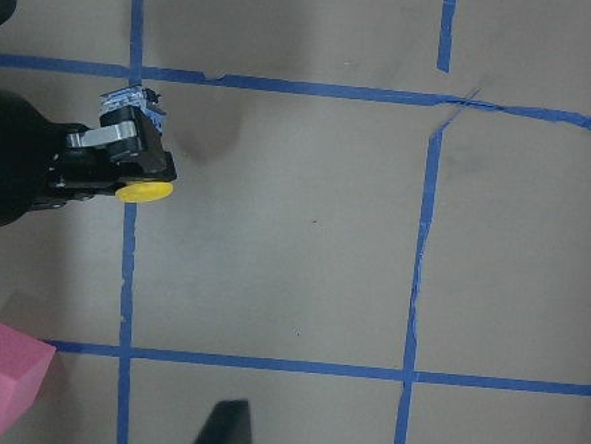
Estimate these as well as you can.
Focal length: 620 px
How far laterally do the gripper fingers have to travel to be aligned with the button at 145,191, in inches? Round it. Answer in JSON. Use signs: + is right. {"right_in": -7}
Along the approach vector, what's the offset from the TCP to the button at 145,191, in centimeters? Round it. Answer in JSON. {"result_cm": 26}
